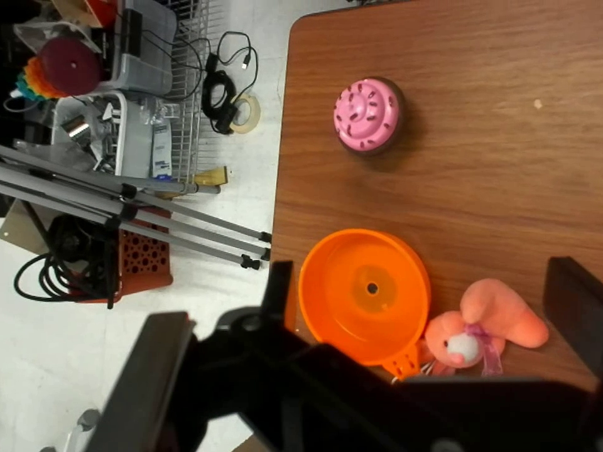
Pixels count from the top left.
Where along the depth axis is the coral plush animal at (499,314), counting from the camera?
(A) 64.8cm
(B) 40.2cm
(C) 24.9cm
C
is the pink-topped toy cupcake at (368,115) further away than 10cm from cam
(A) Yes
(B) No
A
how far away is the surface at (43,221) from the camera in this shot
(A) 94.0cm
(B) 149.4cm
B
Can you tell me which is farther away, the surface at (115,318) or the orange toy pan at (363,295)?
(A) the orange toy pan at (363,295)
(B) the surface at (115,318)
B
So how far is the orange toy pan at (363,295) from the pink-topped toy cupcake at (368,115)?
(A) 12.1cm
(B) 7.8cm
A
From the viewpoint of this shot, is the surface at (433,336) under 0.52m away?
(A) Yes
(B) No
A
